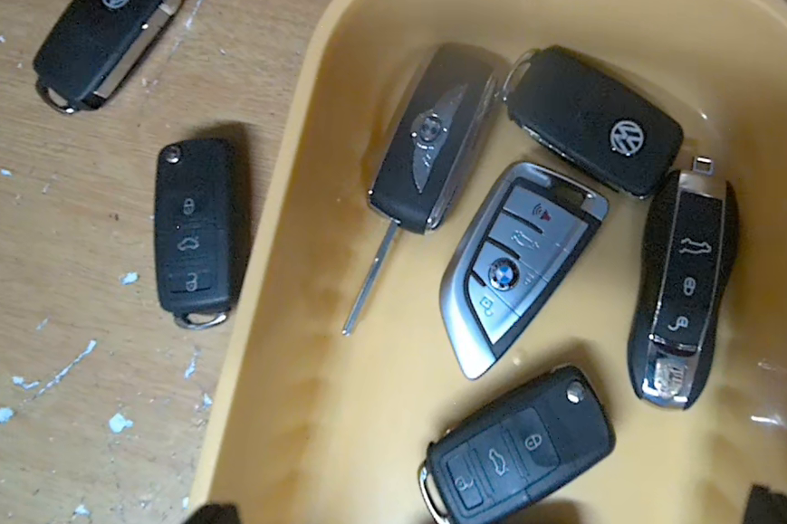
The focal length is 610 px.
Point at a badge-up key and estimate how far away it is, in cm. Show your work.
Location: (106, 28)
Opposite edges: (68, 5), (138, 61)
Apparent size = sqrt((138 - 68)^2 + (61 - 5)^2) = 90 px
Actual size: about 3.6 cm
Distance from the camera = focal length * actual size / apparent size = 610 * 3.6 / 90 = 24.4 cm
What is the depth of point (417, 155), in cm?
22.9
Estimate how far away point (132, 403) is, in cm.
24.2
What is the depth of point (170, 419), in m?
0.24
